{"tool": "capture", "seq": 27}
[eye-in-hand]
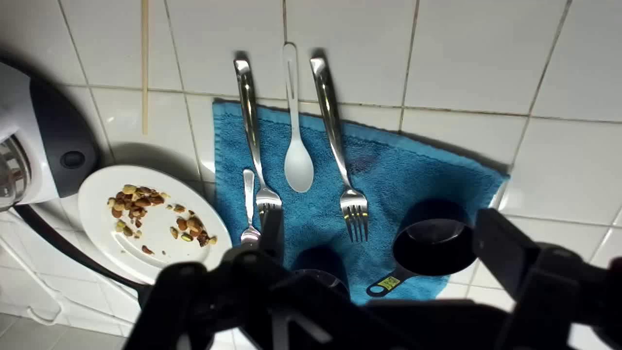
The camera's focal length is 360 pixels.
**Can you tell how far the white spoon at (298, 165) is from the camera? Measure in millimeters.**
368 mm

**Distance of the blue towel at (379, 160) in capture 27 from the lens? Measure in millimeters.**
358 mm

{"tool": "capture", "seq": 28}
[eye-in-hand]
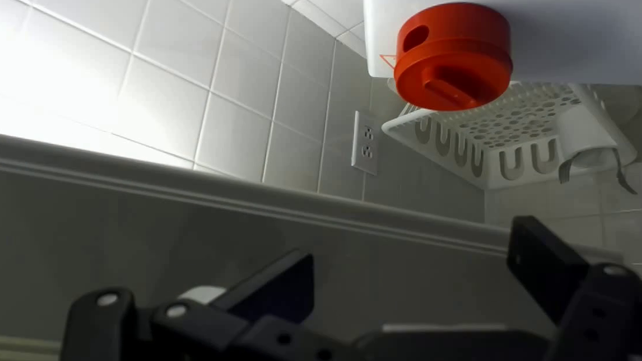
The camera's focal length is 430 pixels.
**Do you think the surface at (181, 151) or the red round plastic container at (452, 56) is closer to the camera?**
the red round plastic container at (452, 56)

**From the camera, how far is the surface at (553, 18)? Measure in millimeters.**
424 mm

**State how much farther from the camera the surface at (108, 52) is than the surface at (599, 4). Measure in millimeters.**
119 mm

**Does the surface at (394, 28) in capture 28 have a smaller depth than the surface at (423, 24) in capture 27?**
no

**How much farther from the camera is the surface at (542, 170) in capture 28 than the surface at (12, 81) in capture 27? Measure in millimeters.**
632 mm

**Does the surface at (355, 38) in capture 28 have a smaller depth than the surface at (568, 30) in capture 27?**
no

